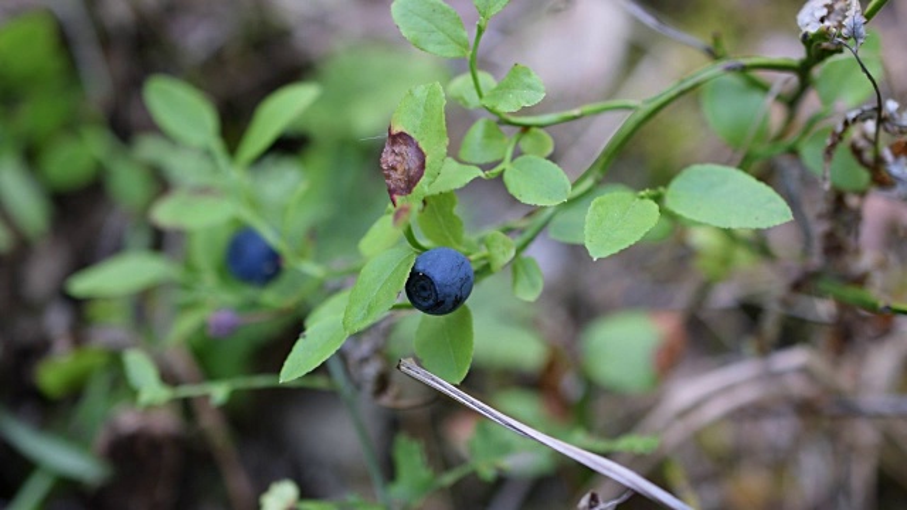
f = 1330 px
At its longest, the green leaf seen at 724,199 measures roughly 14 millimeters.
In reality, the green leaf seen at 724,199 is 7 millimeters wide.
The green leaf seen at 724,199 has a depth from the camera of 148 millimeters.
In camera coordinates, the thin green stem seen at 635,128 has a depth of 163 millimeters.
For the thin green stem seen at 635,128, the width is 2 millimeters.
